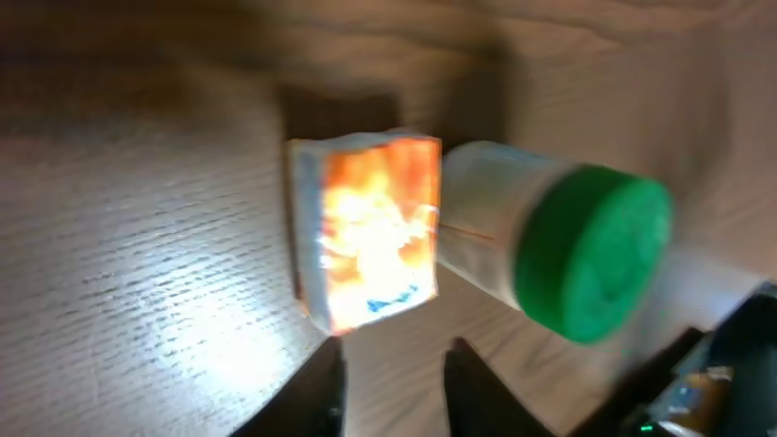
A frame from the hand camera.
1. If the arm must stay on the far side of the green-lidded jar near (556, 225) from the boxy orange packet near (366, 175), which side of the green-lidded jar near (556, 225) should it be on, right or left?
Right
2. If a plate must go to the left of both the boxy orange packet near (366, 175) and the green plastic screw lid near (597, 230) in the image, which one must it go beside, the green plastic screw lid near (597, 230) or the boxy orange packet near (366, 175)?
The boxy orange packet
3. Does dragging the green-lidded jar near (556, 225) rightward take it away from the middle of the image?
Yes
